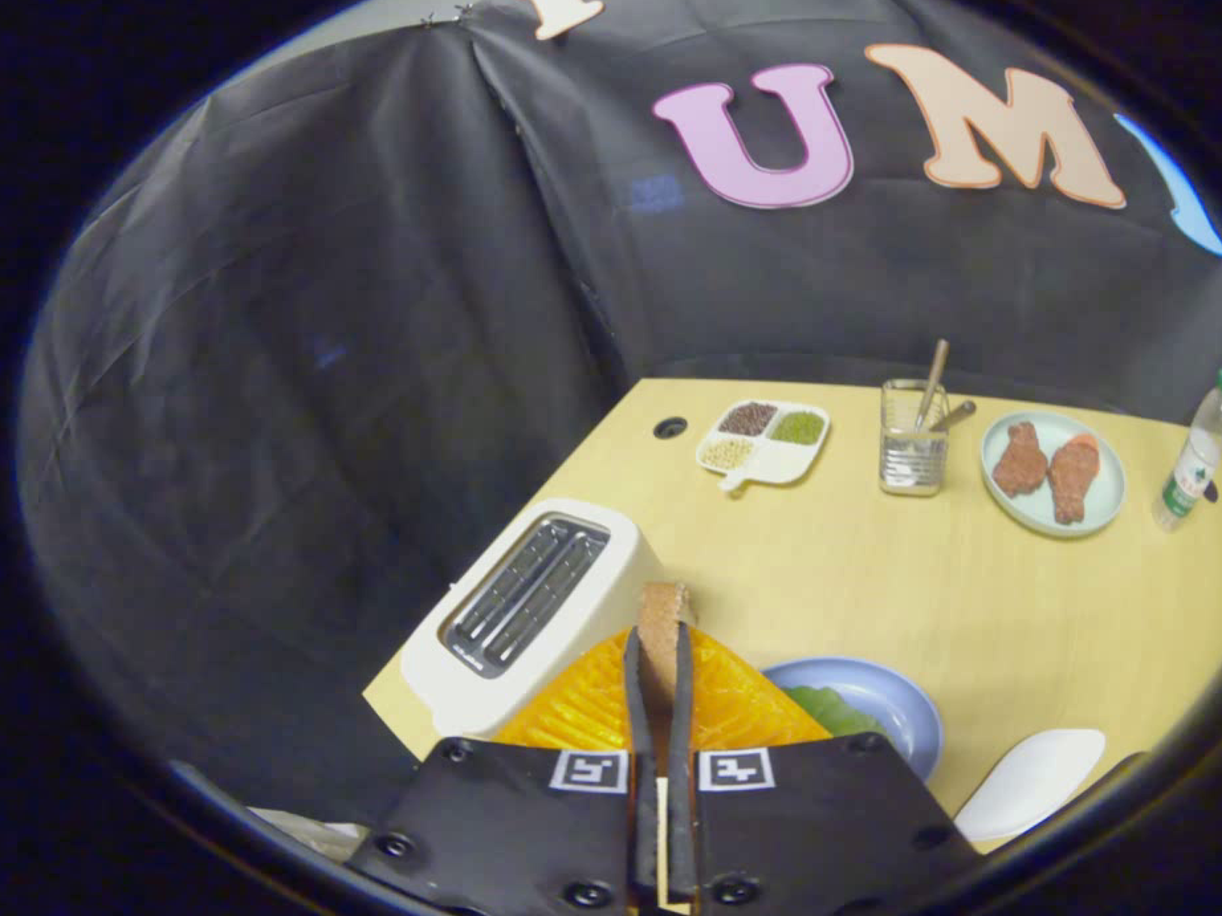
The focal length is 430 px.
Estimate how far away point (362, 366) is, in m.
0.558
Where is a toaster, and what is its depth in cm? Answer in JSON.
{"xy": [544, 599], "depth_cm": 27.4}
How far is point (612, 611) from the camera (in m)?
0.276
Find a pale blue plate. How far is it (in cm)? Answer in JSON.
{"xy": [874, 689], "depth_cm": 27.5}
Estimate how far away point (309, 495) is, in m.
0.503
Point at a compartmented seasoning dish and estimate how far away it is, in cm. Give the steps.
Location: (762, 444)
Endpoints: (696, 451), (827, 432)
Size in pixels = √((827 - 696)² + (451 - 432)²) = 132 px
Physical size ≈ 17.7 cm
Distance from the camera = focal length · physical size / size in pixels = 430 · 17.7 / 132 = 57.7 cm
